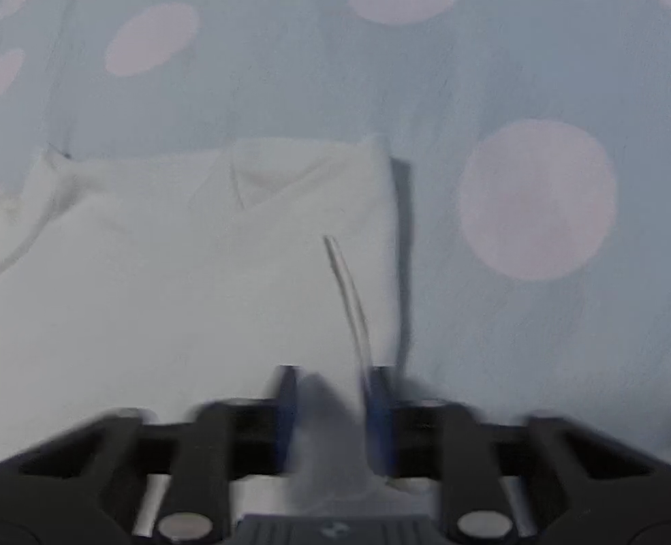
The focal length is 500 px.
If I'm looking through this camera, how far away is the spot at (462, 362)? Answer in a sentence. The spot at (462, 362) is at a depth of 7.3 inches.
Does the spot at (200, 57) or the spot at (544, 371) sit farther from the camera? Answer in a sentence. Of the spot at (200, 57) and the spot at (544, 371), the more remote from the camera is the spot at (200, 57).
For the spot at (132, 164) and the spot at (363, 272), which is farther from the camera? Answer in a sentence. Comparing the spot at (363, 272) and the spot at (132, 164), the more distant object is the spot at (132, 164).
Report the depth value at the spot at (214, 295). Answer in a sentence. The distance from the camera to the spot at (214, 295) comes out to 8.8 inches.
